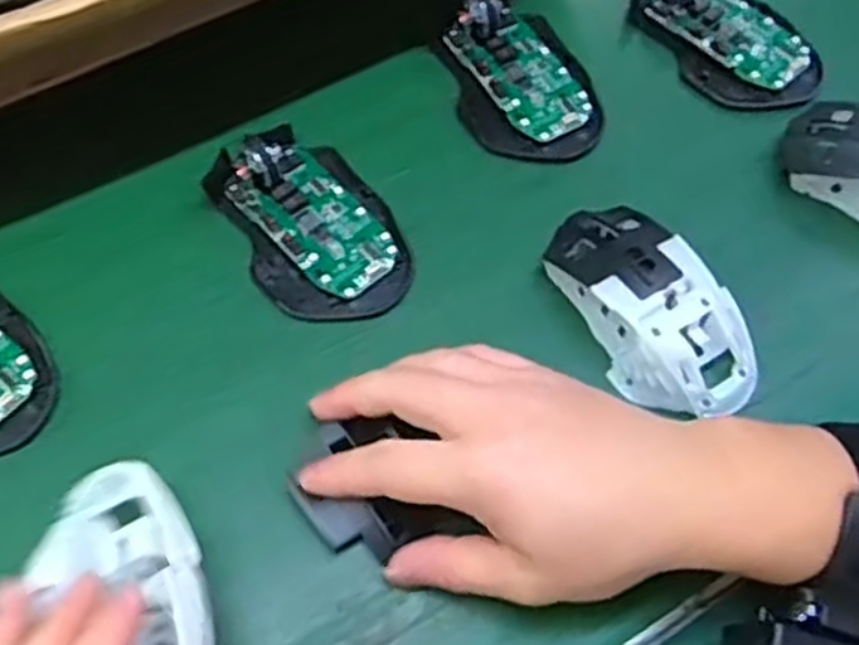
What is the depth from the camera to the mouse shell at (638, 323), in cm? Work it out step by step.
Opposite edges: (591, 211), (711, 417)
Physical size across the view ≈ 11.0 cm
Apparent size = √((711 − 591)² + (417 − 211)²) = 238 px
Focal length ≈ 910 px
Depth = focal length × physical size / apparent size = 910 × 11.0 / 238 = 42.1 cm
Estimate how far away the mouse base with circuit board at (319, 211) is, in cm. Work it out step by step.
Opposite edges: (261, 131), (365, 318)
Physical size across the view ≈ 10.5 cm
Apparent size = √((365 − 261)² + (318 − 131)²) = 214 px
Depth = focal length × physical size / apparent size = 910 × 10.5 / 214 = 44.6 cm
